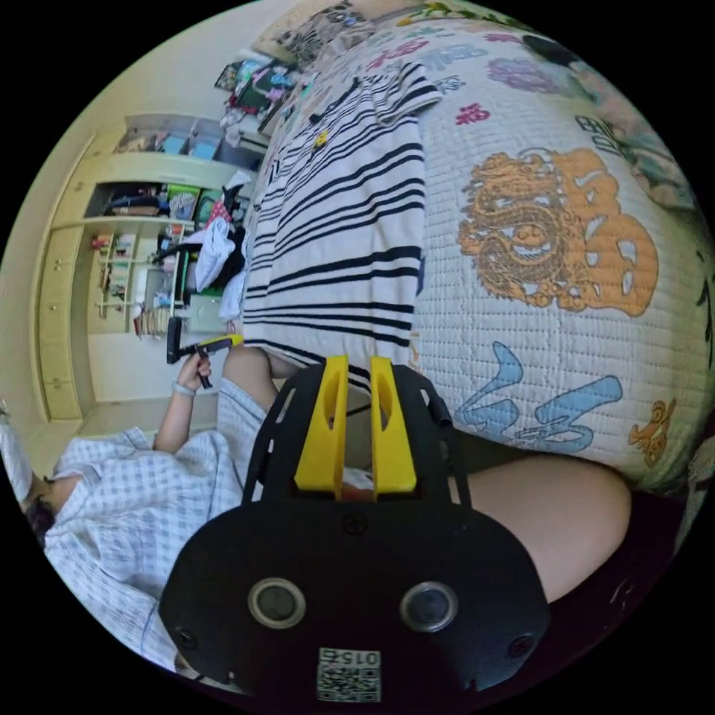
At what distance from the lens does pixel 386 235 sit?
262 mm

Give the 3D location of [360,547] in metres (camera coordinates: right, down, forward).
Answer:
(0.001, 0.044, 0.040)

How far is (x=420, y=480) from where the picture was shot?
0.06 metres

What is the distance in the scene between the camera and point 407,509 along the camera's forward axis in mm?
48

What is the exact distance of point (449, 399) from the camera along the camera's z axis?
0.811 ft

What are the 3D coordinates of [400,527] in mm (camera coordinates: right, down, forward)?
(11, 41, 44)

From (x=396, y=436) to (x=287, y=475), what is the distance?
0.134ft

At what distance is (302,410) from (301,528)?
1.85 inches

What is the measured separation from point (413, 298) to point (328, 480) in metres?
0.25

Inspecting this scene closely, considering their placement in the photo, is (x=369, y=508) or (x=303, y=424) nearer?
(x=369, y=508)

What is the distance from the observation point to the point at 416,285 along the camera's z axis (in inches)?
10.12

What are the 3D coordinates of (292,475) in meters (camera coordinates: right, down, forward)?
(-0.022, 0.036, 0.062)

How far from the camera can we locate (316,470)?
64 millimetres

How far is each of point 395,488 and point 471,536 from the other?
2.8cm

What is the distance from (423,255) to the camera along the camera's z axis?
0.817ft

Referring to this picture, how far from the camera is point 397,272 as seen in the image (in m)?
0.27

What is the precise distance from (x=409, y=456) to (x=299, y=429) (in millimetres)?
42

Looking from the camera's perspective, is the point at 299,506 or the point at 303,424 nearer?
the point at 299,506

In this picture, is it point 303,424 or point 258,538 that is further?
point 303,424

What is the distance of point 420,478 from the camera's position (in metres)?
0.06
